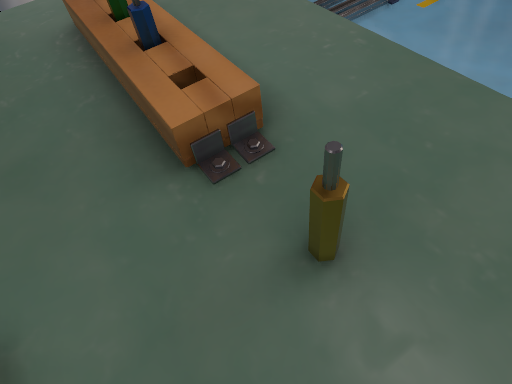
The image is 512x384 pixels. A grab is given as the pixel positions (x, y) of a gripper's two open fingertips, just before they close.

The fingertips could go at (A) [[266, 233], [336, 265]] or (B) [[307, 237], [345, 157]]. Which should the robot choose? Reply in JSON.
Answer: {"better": "B", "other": "misses"}

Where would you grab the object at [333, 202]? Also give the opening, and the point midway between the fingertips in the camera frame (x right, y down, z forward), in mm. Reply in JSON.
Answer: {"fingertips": [[288, 191], [372, 199]], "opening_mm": 38, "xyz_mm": [34, 2, 160]}

